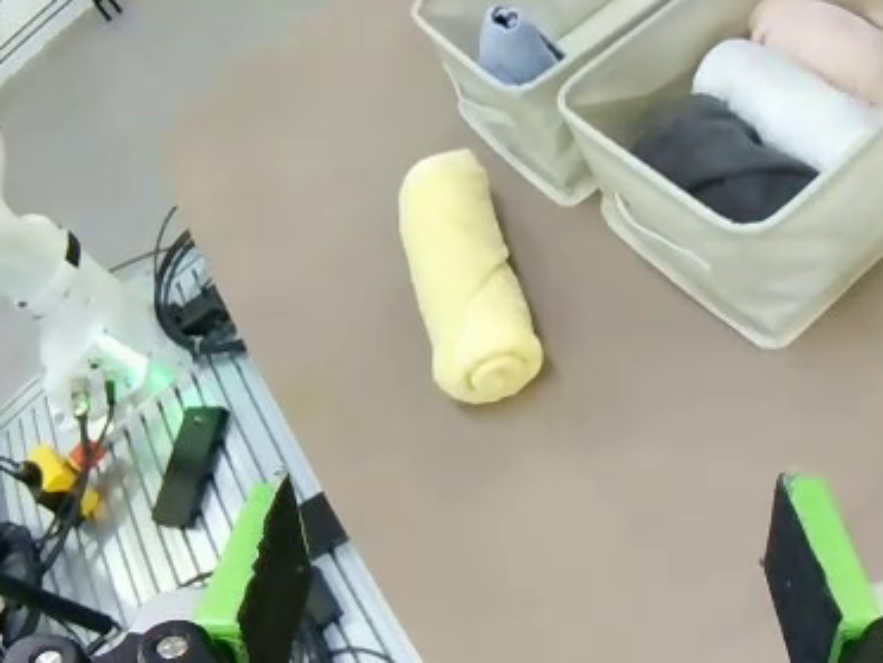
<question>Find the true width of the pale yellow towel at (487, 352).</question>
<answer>That'd be about 3.1 inches.</answer>
